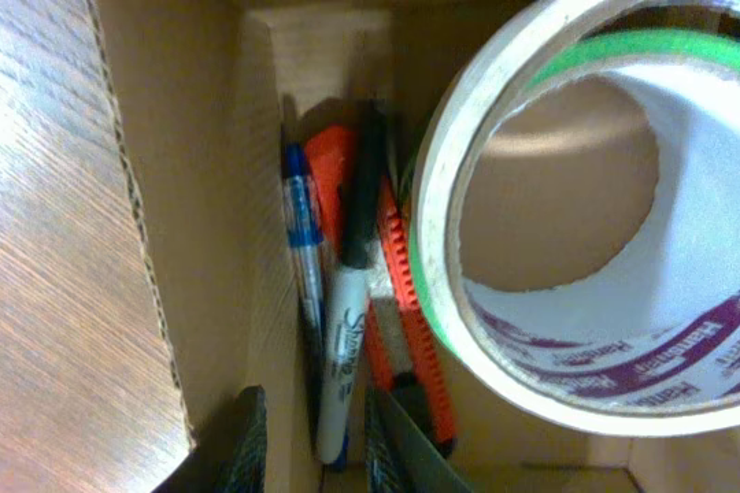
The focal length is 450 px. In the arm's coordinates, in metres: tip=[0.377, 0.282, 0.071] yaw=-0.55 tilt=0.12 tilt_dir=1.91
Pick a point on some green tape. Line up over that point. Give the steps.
Green tape: at (711, 48)
Spot straight below the gripper: (334, 282)
Offset right in the image ≈ 0.077 m
Offset up in the image ≈ 0.072 m
Image right, in the arm's axes = (cos(yaw), sin(yaw)) = (cos(-0.55), sin(-0.55)) = (0.853, -0.523)
Image up, in the arm's axes = (-sin(yaw), cos(yaw)) = (0.523, 0.853)
Move = offset right · image right + offset up · image up = 0.077 · (0.853, -0.523) + 0.072 · (0.523, 0.853) = (0.103, 0.021) m
Goal = tip + move = (0.377, 0.282) + (0.103, 0.021) = (0.480, 0.303) m
Distance to move = √(0.103² + 0.021²) = 0.105 m
Lined up before the move (within 0.02 m)? 0.105 ≥ 0.02, so no
